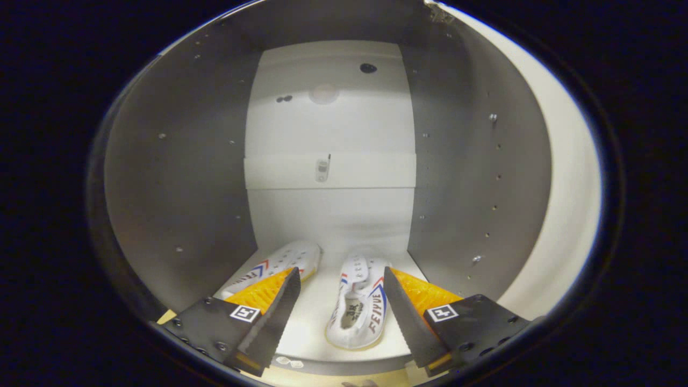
### Estimate how far from the lens the surface at (465, 107) is.
[A] 137 mm
[B] 299 mm
[C] 649 mm
A

### Please compute the straight-line distance between the surface at (405, 114) and the surface at (339, 159).
[A] 89 mm
[B] 168 mm
B

### As seen in the photo, which lies farther from the camera: the surface at (258, 242) or the surface at (405, 114)?
[A] the surface at (405, 114)
[B] the surface at (258, 242)
B

### what is distance of the surface at (289, 177) to the camera
[A] 321 mm
[B] 82 mm
[C] 162 mm
A

